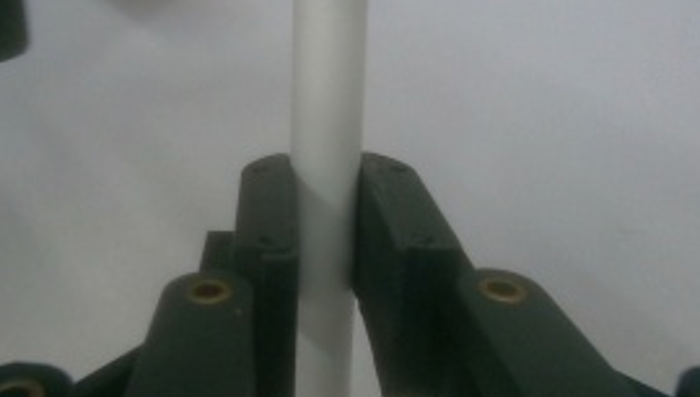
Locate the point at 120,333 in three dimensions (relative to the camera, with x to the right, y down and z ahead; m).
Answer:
(-0.073, 0.043, 0.172)

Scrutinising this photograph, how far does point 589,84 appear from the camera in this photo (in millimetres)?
211

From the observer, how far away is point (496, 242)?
7.15 inches

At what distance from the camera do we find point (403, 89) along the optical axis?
216 mm

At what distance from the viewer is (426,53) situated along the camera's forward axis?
22.5cm

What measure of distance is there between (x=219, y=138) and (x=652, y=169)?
146 millimetres

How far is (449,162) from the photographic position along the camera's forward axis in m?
0.20

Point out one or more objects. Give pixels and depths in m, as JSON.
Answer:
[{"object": "pen", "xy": [327, 48], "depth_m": 0.076}]

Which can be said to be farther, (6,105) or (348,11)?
(6,105)

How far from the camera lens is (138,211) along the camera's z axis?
195 mm

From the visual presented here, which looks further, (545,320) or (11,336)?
(11,336)

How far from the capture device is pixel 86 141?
214 millimetres

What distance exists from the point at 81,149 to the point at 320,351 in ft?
0.52

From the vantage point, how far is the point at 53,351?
170 mm

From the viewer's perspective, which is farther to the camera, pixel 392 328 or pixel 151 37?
pixel 151 37

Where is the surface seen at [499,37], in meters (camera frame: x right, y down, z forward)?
(0.057, -0.063, 0.226)

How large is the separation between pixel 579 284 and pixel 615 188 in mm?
36

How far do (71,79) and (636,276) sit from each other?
22.5cm
